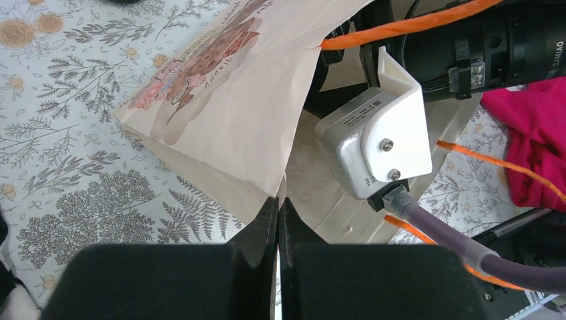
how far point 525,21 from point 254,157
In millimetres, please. 156 mm
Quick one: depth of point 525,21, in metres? 0.146 m
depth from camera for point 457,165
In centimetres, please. 45.5 cm
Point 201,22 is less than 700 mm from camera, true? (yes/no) Yes
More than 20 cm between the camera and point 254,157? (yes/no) No
